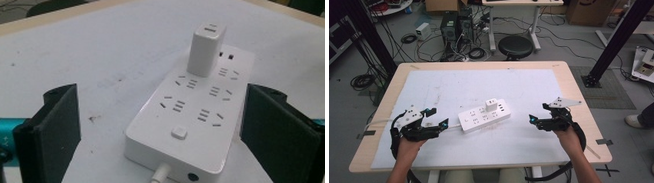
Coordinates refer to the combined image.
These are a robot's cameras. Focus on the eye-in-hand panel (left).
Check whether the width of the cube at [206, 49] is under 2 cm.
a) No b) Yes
a
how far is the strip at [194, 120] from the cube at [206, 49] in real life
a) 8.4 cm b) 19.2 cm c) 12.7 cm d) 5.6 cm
a
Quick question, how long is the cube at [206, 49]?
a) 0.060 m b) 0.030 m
a
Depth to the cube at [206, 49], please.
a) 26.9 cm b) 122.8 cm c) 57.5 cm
a
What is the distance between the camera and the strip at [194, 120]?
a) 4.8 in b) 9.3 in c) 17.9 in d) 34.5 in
b
